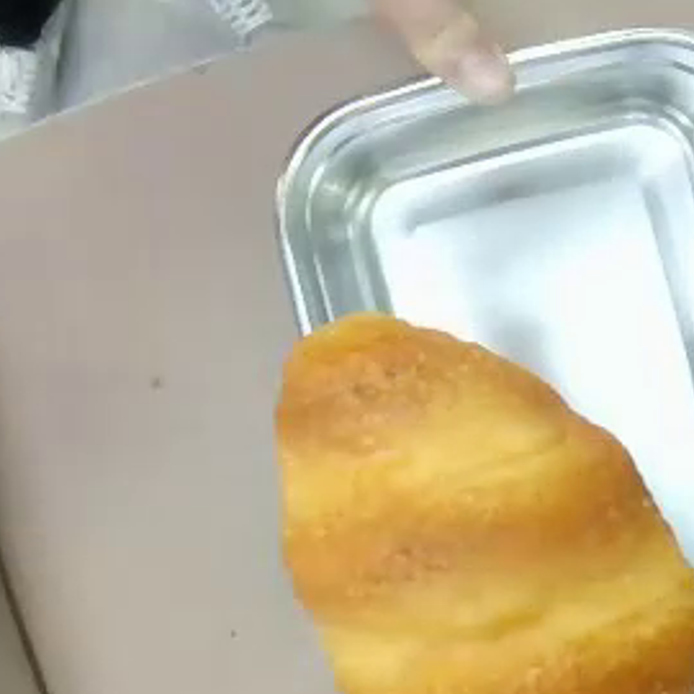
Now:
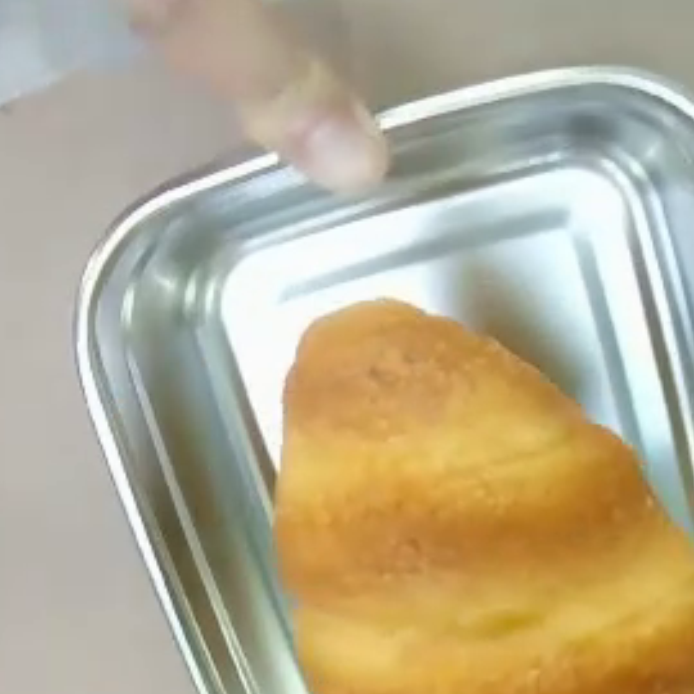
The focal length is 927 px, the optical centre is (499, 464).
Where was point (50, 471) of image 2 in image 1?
[211, 358]
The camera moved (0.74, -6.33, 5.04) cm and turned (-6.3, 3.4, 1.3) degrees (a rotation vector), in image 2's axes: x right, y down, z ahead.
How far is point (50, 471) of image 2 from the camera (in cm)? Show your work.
Match in image 1: (211, 358)
Lens distortion: too large to triangulate
Estimated depth ≈ 21.9 cm
